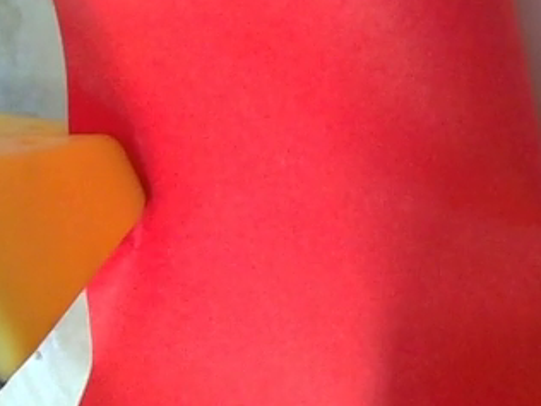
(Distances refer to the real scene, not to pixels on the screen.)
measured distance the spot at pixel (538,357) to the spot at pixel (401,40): 0.040 m
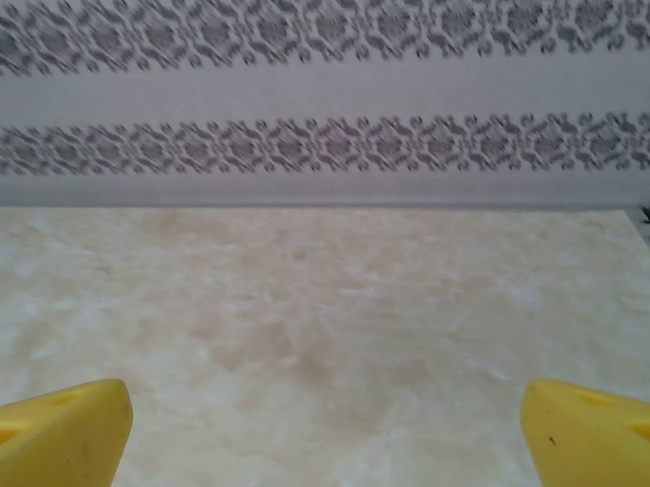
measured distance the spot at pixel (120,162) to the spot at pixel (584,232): 0.578 m
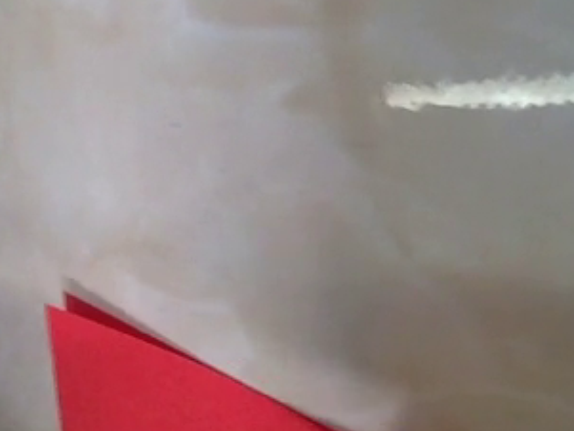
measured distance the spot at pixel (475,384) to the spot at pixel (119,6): 0.076 m
